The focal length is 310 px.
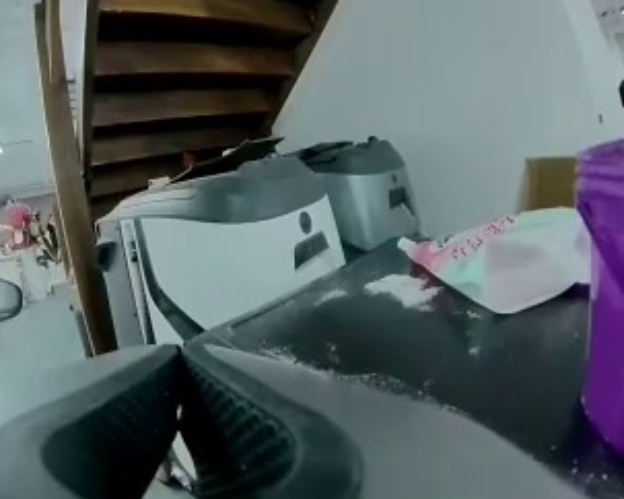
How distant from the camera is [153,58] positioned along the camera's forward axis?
3.424 feet

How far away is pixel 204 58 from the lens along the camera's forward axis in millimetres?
1227

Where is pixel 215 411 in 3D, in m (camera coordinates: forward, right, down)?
(0.090, -0.026, 0.051)

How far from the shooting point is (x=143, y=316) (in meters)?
0.723

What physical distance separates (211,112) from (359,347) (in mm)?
1556

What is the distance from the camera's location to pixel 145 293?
69.8 centimetres

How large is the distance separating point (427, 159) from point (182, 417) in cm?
145.9

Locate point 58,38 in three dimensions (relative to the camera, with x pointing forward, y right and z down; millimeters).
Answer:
(927, -1145, -1029)

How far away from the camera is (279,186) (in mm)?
701

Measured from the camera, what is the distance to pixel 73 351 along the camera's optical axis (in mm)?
1904

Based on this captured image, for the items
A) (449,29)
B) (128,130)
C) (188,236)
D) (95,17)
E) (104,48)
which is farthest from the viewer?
(128,130)

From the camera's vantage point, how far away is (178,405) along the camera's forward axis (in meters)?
0.100

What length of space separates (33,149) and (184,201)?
4137 millimetres

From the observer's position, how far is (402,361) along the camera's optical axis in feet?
1.031

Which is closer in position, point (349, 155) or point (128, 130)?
point (349, 155)

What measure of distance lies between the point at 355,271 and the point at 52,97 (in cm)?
166.1

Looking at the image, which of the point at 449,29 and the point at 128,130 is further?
the point at 128,130

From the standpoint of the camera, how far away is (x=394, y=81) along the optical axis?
1.343m

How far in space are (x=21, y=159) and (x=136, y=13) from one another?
12.230ft

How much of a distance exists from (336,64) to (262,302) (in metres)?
1.355

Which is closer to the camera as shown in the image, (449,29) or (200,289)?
(200,289)

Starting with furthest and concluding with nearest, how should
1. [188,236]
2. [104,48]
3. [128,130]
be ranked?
[128,130]
[104,48]
[188,236]

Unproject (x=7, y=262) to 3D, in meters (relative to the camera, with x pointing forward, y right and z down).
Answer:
(2.656, -3.704, 0.340)
